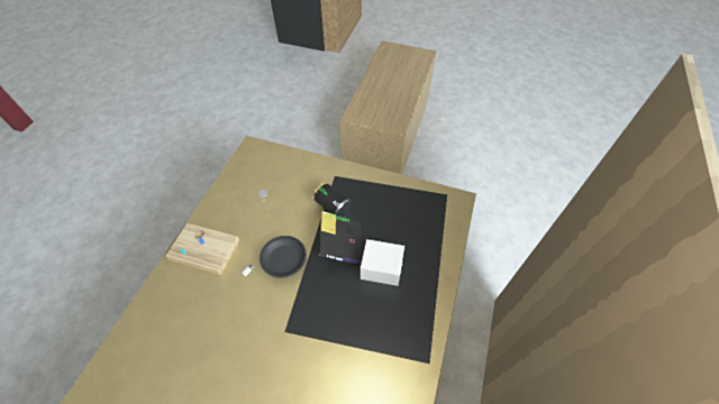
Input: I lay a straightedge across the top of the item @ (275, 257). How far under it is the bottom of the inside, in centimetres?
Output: approx. 2.2 cm
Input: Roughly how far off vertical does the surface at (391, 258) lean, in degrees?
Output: approx. 90°
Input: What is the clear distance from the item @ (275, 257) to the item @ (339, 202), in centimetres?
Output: approx. 13.2 cm
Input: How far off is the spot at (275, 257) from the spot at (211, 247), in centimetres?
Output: approx. 19.8 cm
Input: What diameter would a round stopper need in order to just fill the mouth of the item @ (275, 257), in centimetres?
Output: approx. 13.3 cm
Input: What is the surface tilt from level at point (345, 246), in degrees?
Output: approx. 30°
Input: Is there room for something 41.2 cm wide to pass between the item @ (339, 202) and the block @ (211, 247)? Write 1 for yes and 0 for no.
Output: 0
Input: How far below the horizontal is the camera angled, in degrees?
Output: approx. 55°
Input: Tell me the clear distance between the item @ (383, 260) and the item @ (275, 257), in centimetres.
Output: approx. 17.3 cm
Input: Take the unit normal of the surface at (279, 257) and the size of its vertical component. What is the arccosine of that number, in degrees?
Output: approx. 0°
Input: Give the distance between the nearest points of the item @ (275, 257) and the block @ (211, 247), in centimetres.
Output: approx. 9.2 cm
